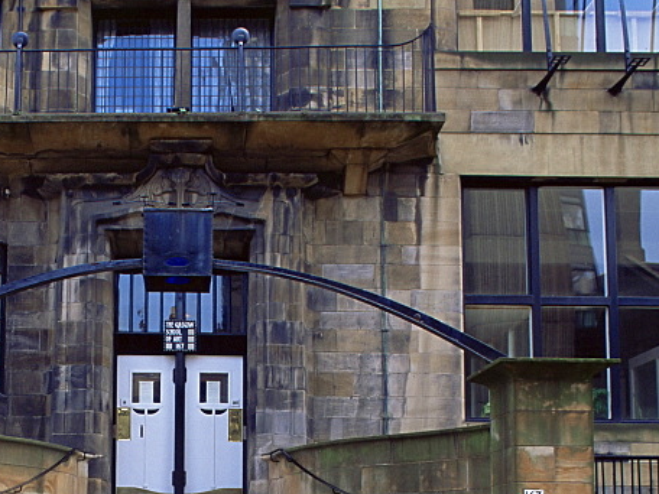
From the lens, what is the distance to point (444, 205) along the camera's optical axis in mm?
17869

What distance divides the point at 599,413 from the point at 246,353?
16.1 ft

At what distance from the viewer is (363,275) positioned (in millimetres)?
17581

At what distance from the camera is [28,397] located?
17.0m

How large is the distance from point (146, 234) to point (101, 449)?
5.91m

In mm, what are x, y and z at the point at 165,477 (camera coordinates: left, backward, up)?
(2300, -17587, -3240)

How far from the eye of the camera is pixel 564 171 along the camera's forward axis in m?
18.1

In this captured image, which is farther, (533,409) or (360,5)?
(360,5)

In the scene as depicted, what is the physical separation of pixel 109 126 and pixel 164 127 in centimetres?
73

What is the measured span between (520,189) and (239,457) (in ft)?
18.1

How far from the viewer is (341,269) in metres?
17.6

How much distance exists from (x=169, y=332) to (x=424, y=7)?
5.87 meters

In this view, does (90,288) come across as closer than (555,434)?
No

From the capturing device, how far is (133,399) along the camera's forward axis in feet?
58.3

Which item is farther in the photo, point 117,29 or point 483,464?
point 117,29

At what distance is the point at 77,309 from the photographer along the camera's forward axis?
56.4 feet

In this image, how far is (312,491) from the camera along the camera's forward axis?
48.1 ft

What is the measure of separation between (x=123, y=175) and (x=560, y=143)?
6.12 meters

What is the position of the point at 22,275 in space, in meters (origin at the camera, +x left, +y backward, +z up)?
(4.29, -17.46, -0.39)

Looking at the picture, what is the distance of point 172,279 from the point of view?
12.4 m

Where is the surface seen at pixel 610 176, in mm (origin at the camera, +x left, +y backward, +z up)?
(-3906, -18222, 967)
